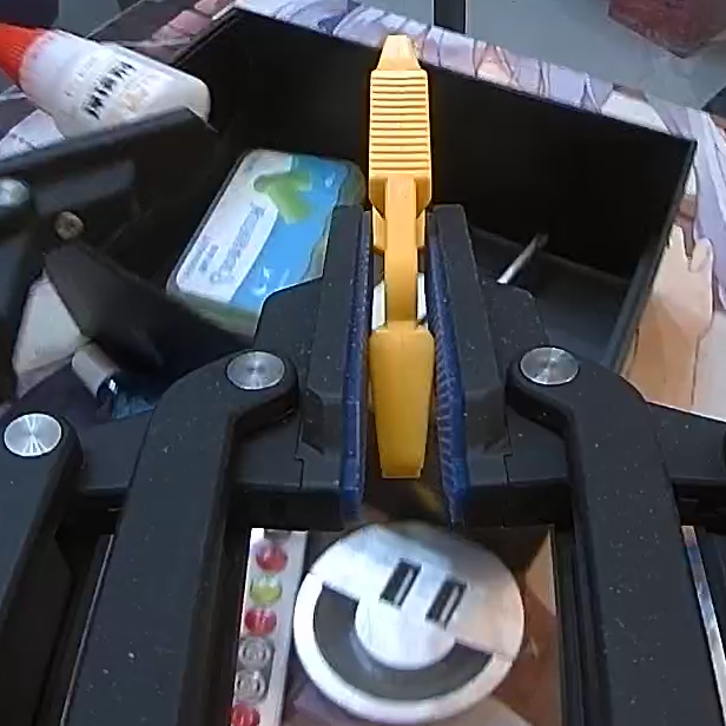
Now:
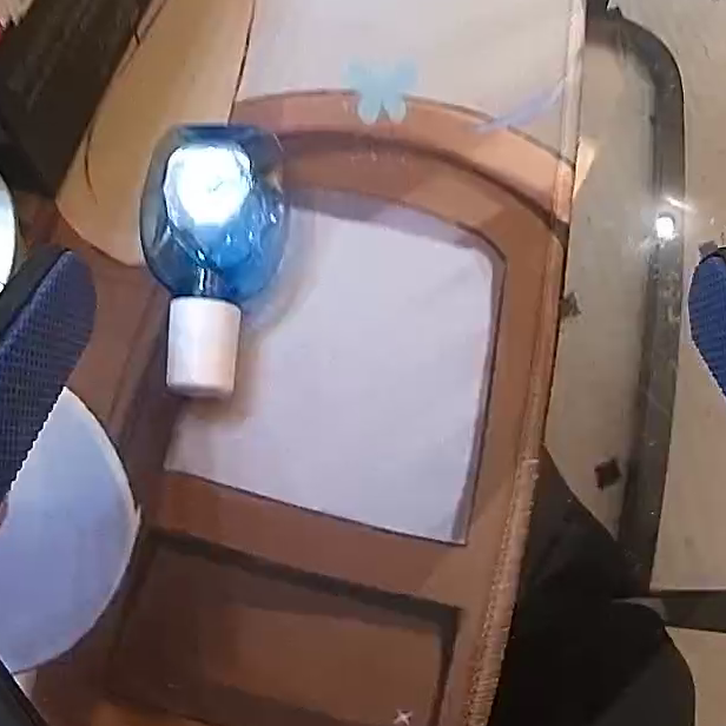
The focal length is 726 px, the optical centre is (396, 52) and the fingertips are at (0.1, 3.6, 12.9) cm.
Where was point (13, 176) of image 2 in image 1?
[514, 568]
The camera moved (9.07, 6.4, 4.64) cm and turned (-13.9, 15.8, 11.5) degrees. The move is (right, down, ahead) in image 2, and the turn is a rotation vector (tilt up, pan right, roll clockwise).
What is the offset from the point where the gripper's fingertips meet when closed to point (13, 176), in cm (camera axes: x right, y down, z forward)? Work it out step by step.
Same point in image 1: (514, 568)
Lens distortion: too large to triangulate
Depth by eye ≈ 15.0 cm
Right of the camera ≈ -8.9 cm
Down from the camera ≈ 2.9 cm
From the fingertips = (right, down, depth) - fingertips = (-8.9, 2.9, 15.0) - (0.1, 3.6, 12.9) = (-9.0, -0.7, 2.1) cm
Between the fingers? no
